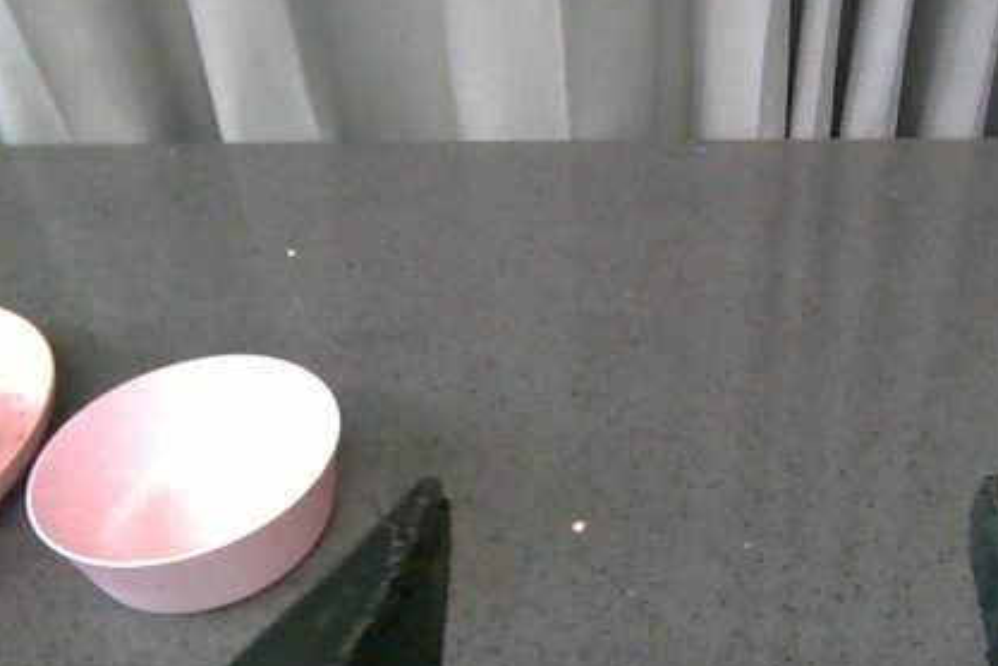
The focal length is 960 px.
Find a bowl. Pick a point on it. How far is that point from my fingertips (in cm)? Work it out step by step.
Where the fingertips would meet: pixel (705, 503), depth ≈ 10.0 cm
Bowl: pixel (183, 480), depth ≈ 42.5 cm
Ahead = object depth - fingertip depth = 42.5 - 10.0 = 32.5 cm
Right of the fingertips ≈ -20.8 cm
Down from the fingertips ≈ 6.3 cm
Straight-line distance = √(ahead² + right² + down²) = √(32.5² + (-20.8)² + 6.3²) = 39.1 cm
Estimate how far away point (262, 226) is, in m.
0.631
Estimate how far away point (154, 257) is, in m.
0.597
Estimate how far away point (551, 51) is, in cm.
69.3
